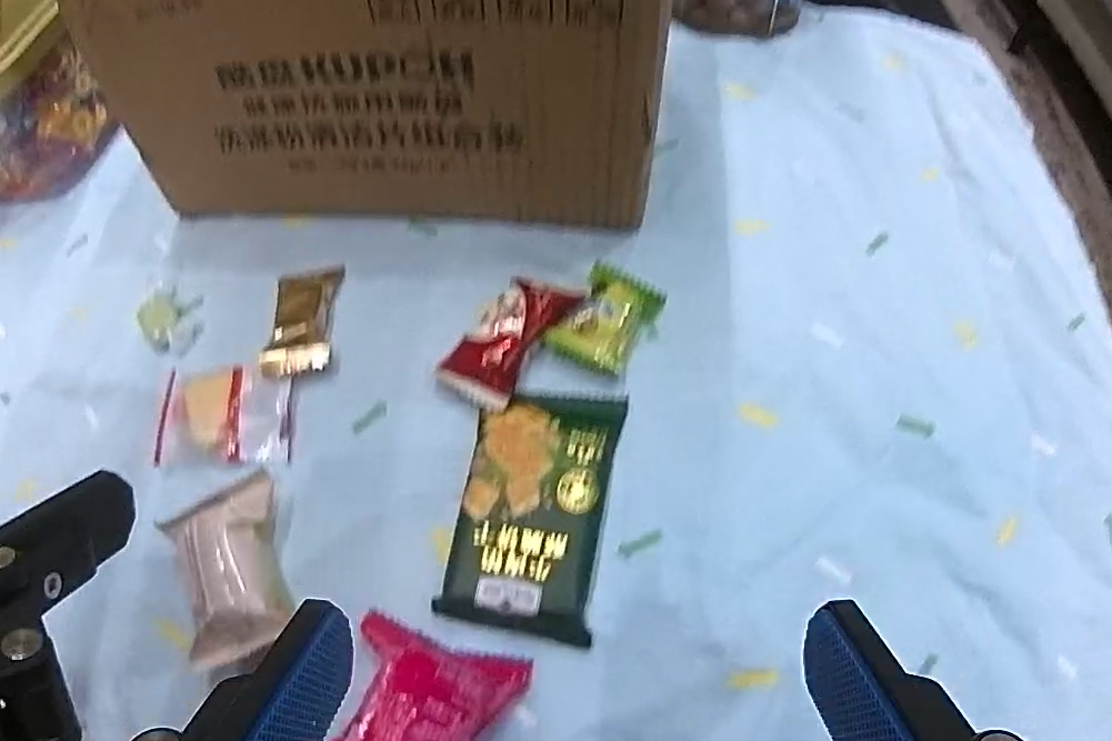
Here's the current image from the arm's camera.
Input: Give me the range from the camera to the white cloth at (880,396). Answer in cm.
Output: approx. 25.3cm
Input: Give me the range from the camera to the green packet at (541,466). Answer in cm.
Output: approx. 23.3cm
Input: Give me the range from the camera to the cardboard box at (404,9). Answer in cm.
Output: approx. 18.7cm
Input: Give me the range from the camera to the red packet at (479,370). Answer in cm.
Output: approx. 24.4cm
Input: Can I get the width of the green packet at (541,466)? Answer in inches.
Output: approx. 1.8in
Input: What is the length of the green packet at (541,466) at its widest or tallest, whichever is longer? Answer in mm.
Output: approx. 83mm
